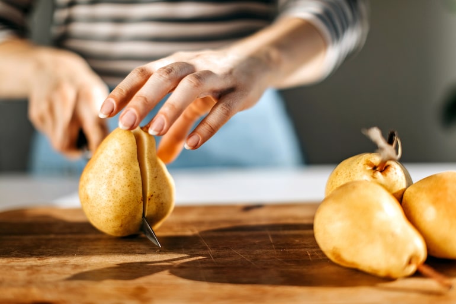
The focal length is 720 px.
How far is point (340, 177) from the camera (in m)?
0.562
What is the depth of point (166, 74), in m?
0.559
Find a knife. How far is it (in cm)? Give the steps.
Pixel: (150, 232)
Opposite edges: (143, 214), (160, 248)
Apparent size = sqrt((160 - 143)^2 + (248 - 214)^2) = 38 px
Physical size: about 3.0 cm
Depth = focal length * physical size / apparent size = 720 * 3.0 / 38 = 56.8 cm
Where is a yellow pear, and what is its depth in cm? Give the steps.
Pixel: (126, 184)
Opposite edges: (120, 235), (132, 131)
Apparent size = sqrt((132 - 120)^2 + (235 - 131)^2) = 105 px
Physical size: about 8.3 cm
Depth = focal length * physical size / apparent size = 720 * 8.3 / 105 = 56.9 cm
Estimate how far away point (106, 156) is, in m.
0.562
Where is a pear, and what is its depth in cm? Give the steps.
Pixel: (368, 231)
Opposite edges: (321, 201), (421, 264)
Apparent size = sqrt((421 - 321)^2 + (264 - 201)^2) = 118 px
Physical size: about 8.1 cm
Depth = focal length * physical size / apparent size = 720 * 8.1 / 118 = 49.4 cm
